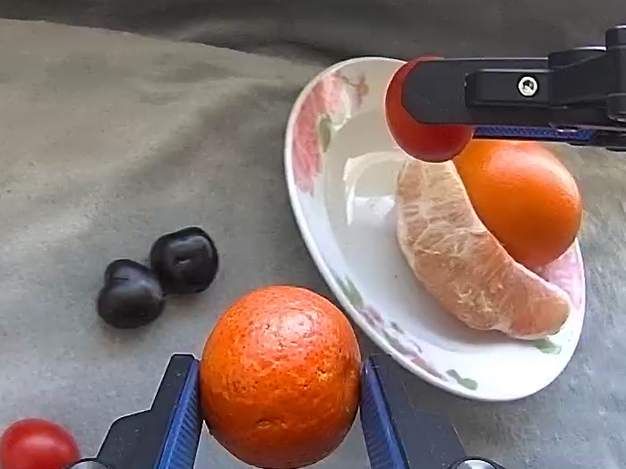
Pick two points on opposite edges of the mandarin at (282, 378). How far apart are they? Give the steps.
Physical span ~ 3.3 cm
Endpoints: (200, 378), (360, 378)
Span in the image = 360 - 200 = 160 px
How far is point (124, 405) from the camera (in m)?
0.173
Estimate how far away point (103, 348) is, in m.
0.179
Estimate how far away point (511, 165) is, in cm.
23.4
